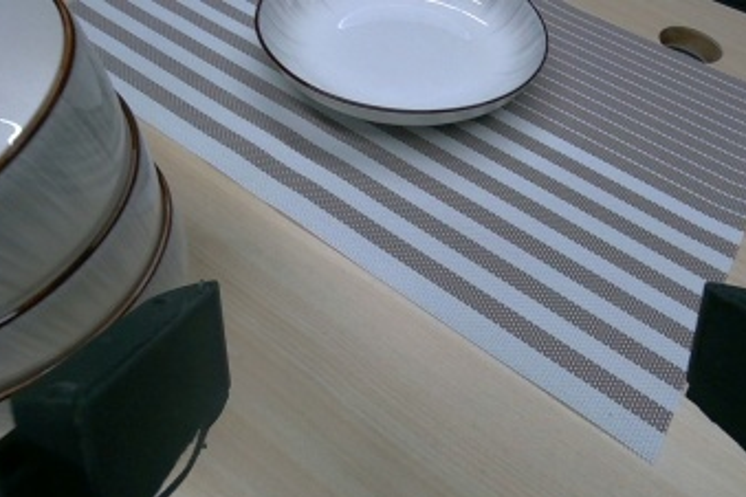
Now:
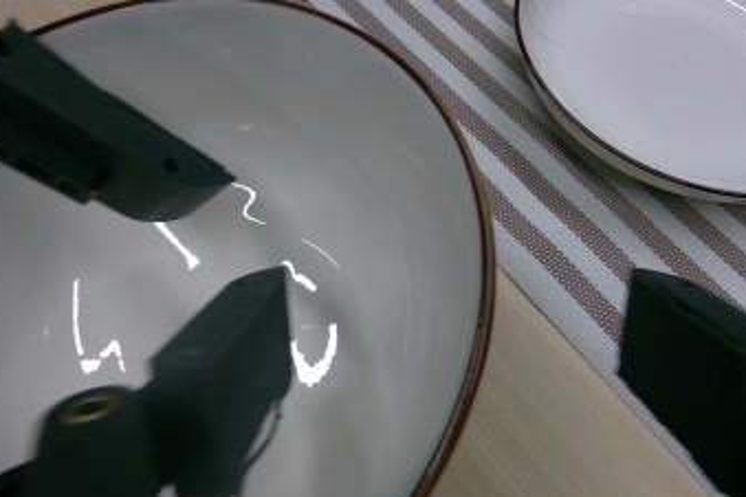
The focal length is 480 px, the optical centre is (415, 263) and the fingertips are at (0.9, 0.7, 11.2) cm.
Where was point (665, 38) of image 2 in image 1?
[390, 30]
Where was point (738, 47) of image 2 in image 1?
[443, 26]
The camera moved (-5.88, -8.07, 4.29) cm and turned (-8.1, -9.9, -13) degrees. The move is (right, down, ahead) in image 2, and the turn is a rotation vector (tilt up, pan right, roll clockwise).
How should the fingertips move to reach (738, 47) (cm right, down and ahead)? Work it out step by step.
Match in image 1: (443, 26)
Lens distortion: small
Corrected for the turn = (443, 26) rotated by (8.1, 9.9, 13) degrees = (602, -52)
Disparity in x = 602 - 738 = -136 px
Pixels from centre = 602 - 415 = 187 px
Depth = (focal length · move right - pixels from centre · move ahead) / disparity = (480 · (-5.88) - 187 · 4.29) / (-136) = (-2822.4 - 802.23) / (-136) = -3624.63 / (-136) = 26.7 cm
Right of the camera ≈ 18.2 cm
Down from the camera ≈ -12.1 cm
From the fingertips = (right, down, depth) - fingertips = (18.2, -12.1, 26.7) - (0.9, 0.7, 11.2) = (17.3, -12.8, 15.5) cm
Between the fingers? no
